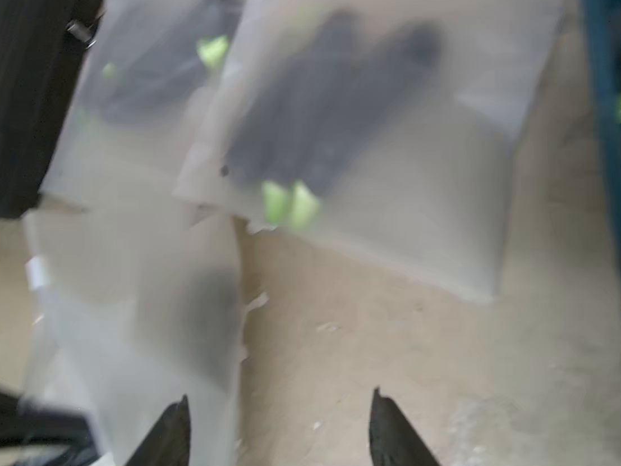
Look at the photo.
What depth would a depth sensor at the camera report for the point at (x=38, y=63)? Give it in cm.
41.2 cm
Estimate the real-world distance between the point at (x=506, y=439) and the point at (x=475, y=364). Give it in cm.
3.7 cm
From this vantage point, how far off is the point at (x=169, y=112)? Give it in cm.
35.8 cm
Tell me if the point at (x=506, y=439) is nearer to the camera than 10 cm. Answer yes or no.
no
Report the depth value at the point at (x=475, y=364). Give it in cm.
23.8 cm
